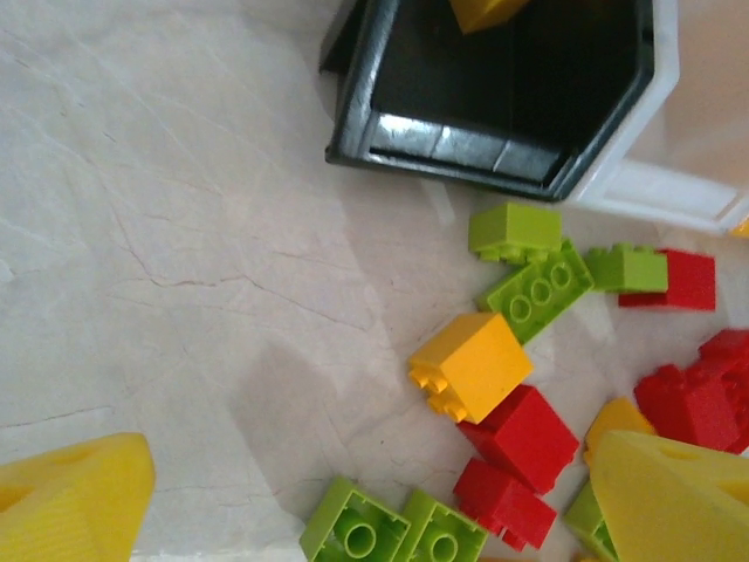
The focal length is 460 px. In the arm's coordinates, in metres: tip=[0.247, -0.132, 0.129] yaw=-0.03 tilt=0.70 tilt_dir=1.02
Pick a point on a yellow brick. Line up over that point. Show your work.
Yellow brick: pixel (620, 415)
Spot straight below the gripper: (268, 399)
Error right in the picture ≈ 0.186 m
Error up in the picture ≈ -0.016 m
Picture right, in the arm's axes = (cos(yaw), sin(yaw)) = (cos(-0.03), sin(-0.03)) = (1.000, -0.030)
Picture up, in the arm's axes = (-sin(yaw), cos(yaw)) = (0.030, 1.000)
Move = error right × picture right + error up × picture up = 0.186 × (1.000, -0.030) + (-0.016) × (0.030, 1.000) = (0.186, -0.022) m
Goal = tip + move = (0.247, -0.132) + (0.186, -0.022) = (0.433, -0.154) m
Length of the move = √(0.186² + (-0.022)²) = 0.187 m
Already lined up (within 0.02 m)? 0.187 ≥ 0.02, so no
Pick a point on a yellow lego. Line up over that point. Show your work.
Yellow lego: pixel (474, 362)
Spot straight below the gripper: (268, 399)
Error right in the picture ≈ 0.081 m
Error up in the picture ≈ 0.014 m
Picture right, in the arm's axes = (cos(yaw), sin(yaw)) = (cos(-0.03), sin(-0.03)) = (1.000, -0.030)
Picture up, in the arm's axes = (-sin(yaw), cos(yaw)) = (0.030, 1.000)
Move = error right × picture right + error up × picture up = 0.081 × (1.000, -0.030) + 0.014 × (0.030, 1.000) = (0.081, 0.012) m
Goal = tip + move = (0.247, -0.132) + (0.081, 0.012) = (0.328, -0.120) m
Length of the move = √(0.081² + 0.012²) = 0.082 m
Already lined up (within 0.02 m)? 0.082 ≥ 0.02, so no
